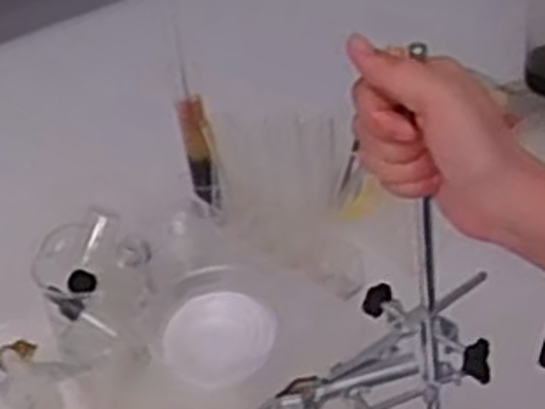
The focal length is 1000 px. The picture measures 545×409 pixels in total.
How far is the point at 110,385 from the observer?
80.5cm

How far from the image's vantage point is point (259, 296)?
0.80m

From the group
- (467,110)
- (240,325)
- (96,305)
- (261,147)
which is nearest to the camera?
(467,110)

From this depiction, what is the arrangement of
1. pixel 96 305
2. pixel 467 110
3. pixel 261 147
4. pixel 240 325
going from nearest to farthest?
pixel 467 110
pixel 240 325
pixel 96 305
pixel 261 147

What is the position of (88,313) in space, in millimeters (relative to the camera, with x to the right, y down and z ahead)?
(-155, 93, 867)

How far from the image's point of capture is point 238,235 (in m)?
1.05

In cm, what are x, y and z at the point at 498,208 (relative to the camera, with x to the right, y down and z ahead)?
(11.8, 0.2, 51.4)

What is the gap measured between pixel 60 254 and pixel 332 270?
263 mm

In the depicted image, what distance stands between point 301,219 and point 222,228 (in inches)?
3.18

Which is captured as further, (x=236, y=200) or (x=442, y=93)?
(x=236, y=200)

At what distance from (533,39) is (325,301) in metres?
0.63

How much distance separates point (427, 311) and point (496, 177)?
0.567ft

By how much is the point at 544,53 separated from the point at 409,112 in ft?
2.57

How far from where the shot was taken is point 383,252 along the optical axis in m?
0.97

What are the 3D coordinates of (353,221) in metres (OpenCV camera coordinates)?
(0.081, 0.017, 1.002)

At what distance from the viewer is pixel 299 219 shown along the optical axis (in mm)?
1039

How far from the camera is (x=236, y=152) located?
3.418 feet

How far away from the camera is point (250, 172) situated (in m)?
1.06

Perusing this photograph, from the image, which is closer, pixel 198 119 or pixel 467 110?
pixel 467 110

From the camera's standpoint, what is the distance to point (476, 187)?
514 millimetres

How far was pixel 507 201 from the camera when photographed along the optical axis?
0.51 meters

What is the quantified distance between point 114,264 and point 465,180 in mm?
462

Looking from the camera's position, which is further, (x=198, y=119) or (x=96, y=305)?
(x=198, y=119)
